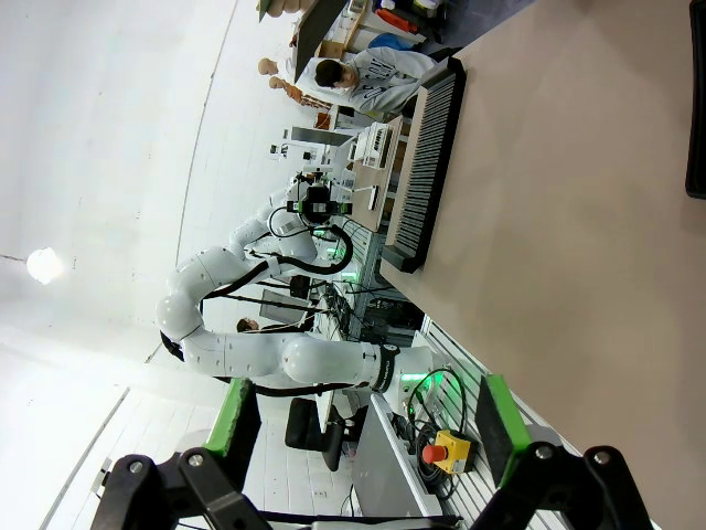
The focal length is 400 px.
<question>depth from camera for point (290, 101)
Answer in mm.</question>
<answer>Around 4947 millimeters.</answer>
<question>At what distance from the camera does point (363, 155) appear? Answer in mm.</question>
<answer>Around 2477 millimeters.</answer>
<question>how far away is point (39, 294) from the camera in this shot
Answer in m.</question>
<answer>Around 4.537 meters.</answer>
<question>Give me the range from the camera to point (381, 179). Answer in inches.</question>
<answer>Around 78.8 inches.</answer>
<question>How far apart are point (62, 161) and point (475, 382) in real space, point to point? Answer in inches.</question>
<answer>Around 229.7 inches.</answer>
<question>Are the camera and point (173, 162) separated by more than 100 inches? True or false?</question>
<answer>True.</answer>
